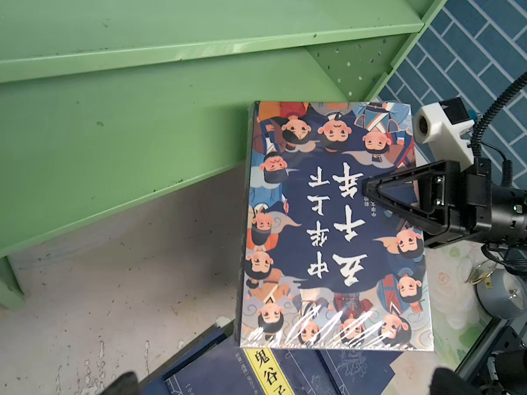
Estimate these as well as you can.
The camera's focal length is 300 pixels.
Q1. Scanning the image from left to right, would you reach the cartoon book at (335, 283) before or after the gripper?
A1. After

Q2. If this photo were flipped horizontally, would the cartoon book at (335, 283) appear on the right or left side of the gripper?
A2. Left

